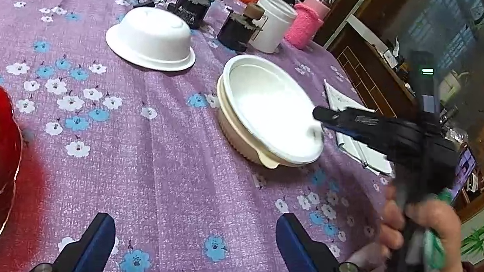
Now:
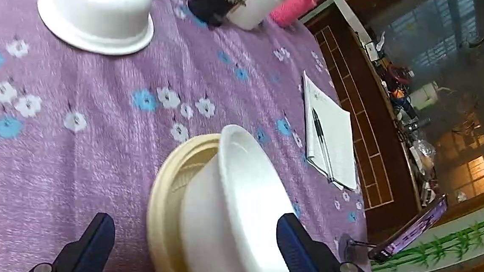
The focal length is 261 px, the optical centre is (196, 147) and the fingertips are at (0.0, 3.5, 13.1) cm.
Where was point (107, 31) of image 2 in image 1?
[162, 55]
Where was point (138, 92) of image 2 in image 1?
[192, 96]
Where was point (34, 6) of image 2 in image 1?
[103, 42]
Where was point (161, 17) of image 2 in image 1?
[199, 48]
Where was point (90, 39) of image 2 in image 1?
[151, 61]
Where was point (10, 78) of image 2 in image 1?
[96, 86]
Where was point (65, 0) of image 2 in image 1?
[127, 34]
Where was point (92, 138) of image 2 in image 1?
[162, 123]
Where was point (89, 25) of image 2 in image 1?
[149, 51]
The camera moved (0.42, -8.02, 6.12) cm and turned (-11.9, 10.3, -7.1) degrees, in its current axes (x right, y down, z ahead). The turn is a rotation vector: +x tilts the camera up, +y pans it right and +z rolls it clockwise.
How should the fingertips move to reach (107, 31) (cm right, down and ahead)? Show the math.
Same point in image 1: (162, 55)
Lens distortion: too large to triangulate
Estimated depth ≈ 20.9 cm
Right of the camera ≈ -8.0 cm
Down from the camera ≈ -10.5 cm
Offset = (right, down, depth) - fingertips = (-8.0, -10.5, 20.9) - (0.0, 3.5, 13.1) = (-8.0, -14.0, 7.8) cm
If I closed now, would that point be between the fingertips? no
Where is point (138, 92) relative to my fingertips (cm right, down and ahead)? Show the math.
Same point in image 1: (192, 96)
Lens distortion: small
Without the rotation = (192, 96) rotated by (11.9, -10.3, 7.1) degrees = (153, 32)
Parallax in y = 32 - 92 = -60 px
Pixels from centre = 32 - 147 = -115 px
Depth = (focal length × move down - pixels from centre × move ahead) / parallax = (261 × (-8.02) - (-115) × 6.12) / (-60) = (-2093.22 - (-703.8)) / (-60) = -1389.42 / (-60) = 23.2 cm
Right of the camera = (x - centre x) × depth / focal length = (138 - 196) × 23.2 / 261 = -5.2 cm
Down from the camera = (y - centre y) × depth / focal length = (92 - 147) × 23.2 / 261 = -4.9 cm
Offset = (right, down, depth) - fingertips = (-5.2, -4.9, 23.2) - (0.0, 3.5, 13.1) = (-5.2, -8.4, 10.1) cm
If I closed now, would that point be between the fingertips? no
